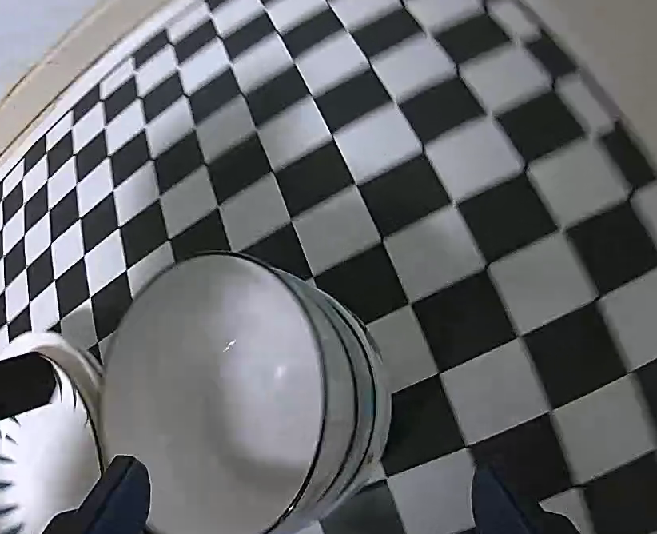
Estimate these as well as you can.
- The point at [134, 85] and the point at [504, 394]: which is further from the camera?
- the point at [134, 85]
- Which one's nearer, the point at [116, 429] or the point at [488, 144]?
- the point at [116, 429]
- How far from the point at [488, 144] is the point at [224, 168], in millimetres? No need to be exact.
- about 168 mm
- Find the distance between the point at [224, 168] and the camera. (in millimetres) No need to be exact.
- about 319 mm
